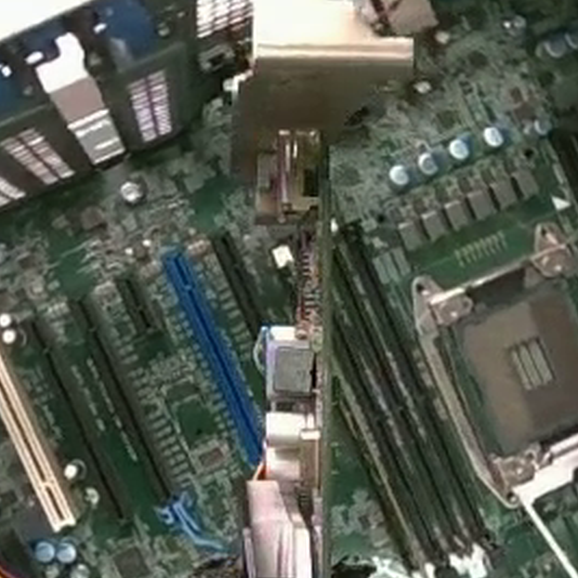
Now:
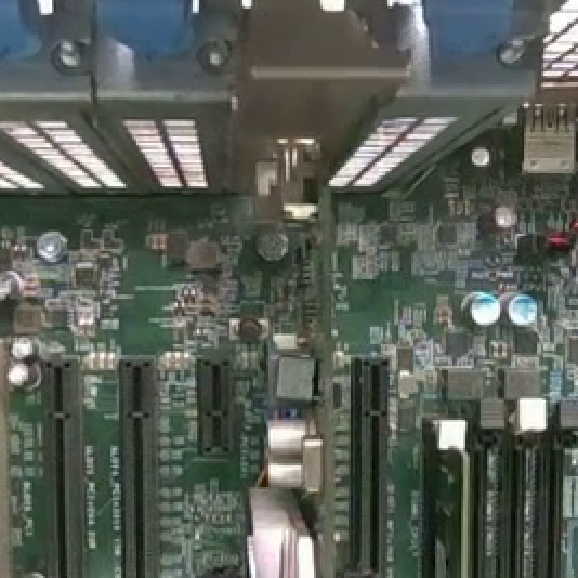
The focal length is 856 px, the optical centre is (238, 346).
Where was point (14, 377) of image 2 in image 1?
[7, 339]
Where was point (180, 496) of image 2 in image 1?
[143, 373]
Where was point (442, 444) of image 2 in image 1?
[280, 265]
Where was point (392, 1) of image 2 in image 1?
[98, 30]
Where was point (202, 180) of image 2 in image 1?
[67, 169]
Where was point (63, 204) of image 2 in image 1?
out of view
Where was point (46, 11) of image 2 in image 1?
out of view
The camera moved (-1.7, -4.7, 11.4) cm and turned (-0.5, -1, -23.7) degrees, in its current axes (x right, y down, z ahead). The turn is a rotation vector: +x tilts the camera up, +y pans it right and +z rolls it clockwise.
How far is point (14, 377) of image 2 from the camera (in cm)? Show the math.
Same point in image 1: (7, 339)
Lens distortion: small
With the camera's turn undone = (7, 339) rotated by (0.5, 1, 23.7) degrees = (46, 243)
Parallax in y = 243 - 377 = -134 px
Pixels from centre = 243 - 346 = -103 px
Depth = (focal length × move down - pixels from centre × move ahead) / parallax = (856 × (-4.7) - (-103) × 11.4) / (-134) = (-4023.2 - (-1174.2)) / (-134) = -2849 / (-134) = 21.3 cm
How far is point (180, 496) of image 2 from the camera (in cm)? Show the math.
Same point in image 1: (143, 373)
Lens distortion: small
With the camera's turn undone = (143, 373) rotated by (0.5, 1, 23.7) degrees = (156, 328)
Parallax in y = 328 - 496 = -168 px
Pixels from centre = 328 - 346 = -18 px
Depth = (focal length × move down - pixels from centre × move ahead) / parallax = (856 × (-4.7) - (-18) × 11.4) / (-168) = (-4023.2 - (-205.2)) / (-168) = -3818 / (-168) = 22.7 cm
